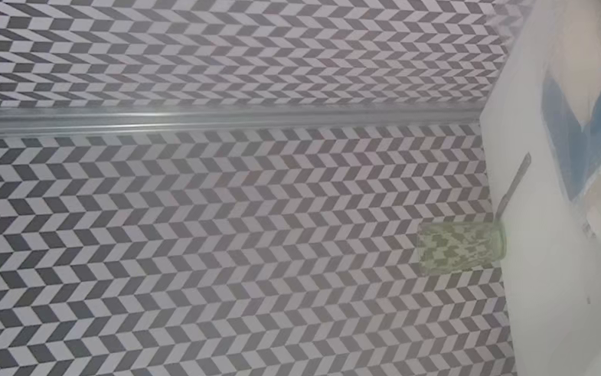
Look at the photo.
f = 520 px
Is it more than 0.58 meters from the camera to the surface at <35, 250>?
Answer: yes
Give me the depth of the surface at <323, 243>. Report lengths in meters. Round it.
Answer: 0.85 meters
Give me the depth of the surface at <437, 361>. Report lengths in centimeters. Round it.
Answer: 81 centimeters
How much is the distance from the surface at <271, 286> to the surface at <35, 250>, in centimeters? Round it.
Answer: 30 centimeters
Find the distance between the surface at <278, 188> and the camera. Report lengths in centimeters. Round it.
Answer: 87 centimeters
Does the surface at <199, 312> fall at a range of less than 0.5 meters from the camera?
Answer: no
